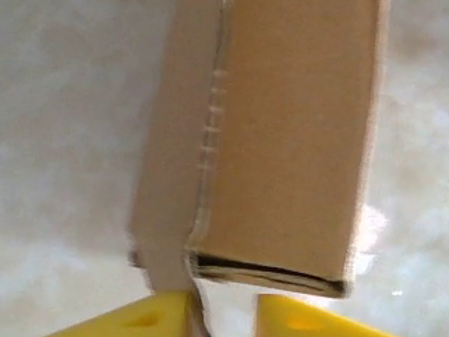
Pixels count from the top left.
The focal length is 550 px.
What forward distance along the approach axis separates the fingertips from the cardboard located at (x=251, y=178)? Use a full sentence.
Along the gripper's pointing direction, the cardboard located at (x=251, y=178) lies ahead of the fingertips by 3.4 cm.
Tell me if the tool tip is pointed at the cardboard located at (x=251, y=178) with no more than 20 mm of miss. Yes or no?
yes
